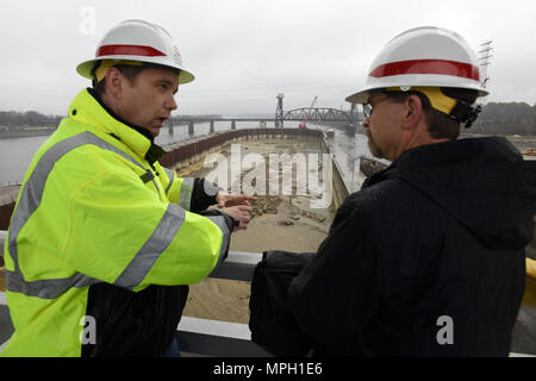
> How long is the white hard hat at (423, 63) in reality? Round it.
The longest visible dimension of the white hard hat at (423, 63) is 27 cm.
> Need to know how long the hard hat brim at (91, 63) is before moving on. Round it.
A ruler laid along the hard hat brim at (91, 63) would read about 31 cm.
> In terms of distance to the camera, which is greater: the black bag at (276, 304) or the hard hat brim at (91, 63)?
Between the black bag at (276, 304) and the hard hat brim at (91, 63), the more distant from the lens is the hard hat brim.
